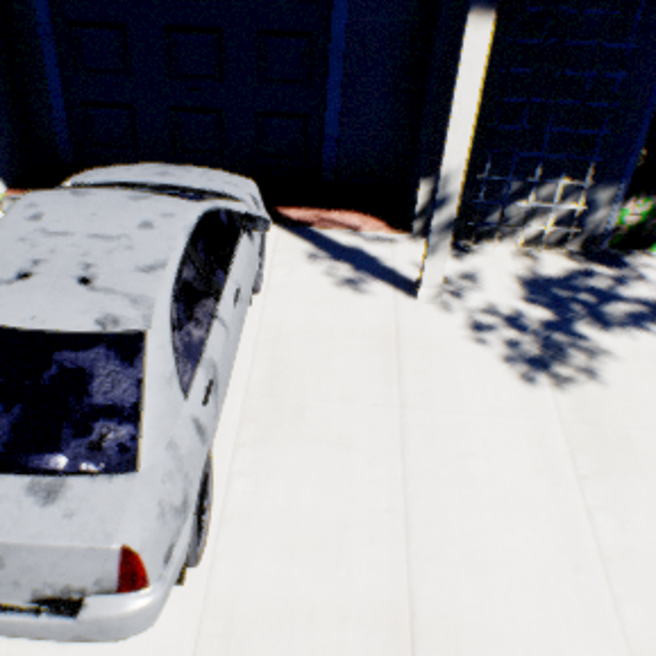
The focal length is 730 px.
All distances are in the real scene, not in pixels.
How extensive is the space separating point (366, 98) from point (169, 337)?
525cm

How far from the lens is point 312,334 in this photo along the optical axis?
6579 mm

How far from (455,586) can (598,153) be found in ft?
15.6

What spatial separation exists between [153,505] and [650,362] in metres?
4.77

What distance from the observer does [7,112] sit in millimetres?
8305

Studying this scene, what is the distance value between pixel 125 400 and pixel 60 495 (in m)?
0.60

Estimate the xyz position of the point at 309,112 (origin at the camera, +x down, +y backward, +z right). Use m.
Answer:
(-2.55, -8.63, -0.25)

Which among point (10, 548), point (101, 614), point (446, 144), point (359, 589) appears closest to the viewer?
point (10, 548)

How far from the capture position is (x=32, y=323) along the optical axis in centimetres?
395

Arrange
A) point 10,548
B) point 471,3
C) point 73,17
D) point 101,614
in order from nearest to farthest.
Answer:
point 10,548, point 101,614, point 471,3, point 73,17

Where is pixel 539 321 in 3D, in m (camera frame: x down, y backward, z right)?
(-0.06, -6.99, 1.93)

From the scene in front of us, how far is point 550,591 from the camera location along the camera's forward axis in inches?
184

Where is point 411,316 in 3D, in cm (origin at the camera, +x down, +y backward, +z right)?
(-10, -690, 75)

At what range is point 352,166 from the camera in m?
8.97

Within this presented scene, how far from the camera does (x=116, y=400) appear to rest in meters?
3.81

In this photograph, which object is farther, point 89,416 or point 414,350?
point 414,350

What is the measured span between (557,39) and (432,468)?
4.01 metres

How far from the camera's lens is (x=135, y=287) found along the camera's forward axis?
424 cm

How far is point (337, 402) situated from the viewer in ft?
19.3

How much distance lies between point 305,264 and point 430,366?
189 cm

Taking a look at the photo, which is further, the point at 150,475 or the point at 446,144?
the point at 446,144

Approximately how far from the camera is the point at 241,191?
6484mm

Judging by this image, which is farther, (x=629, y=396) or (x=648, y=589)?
(x=629, y=396)
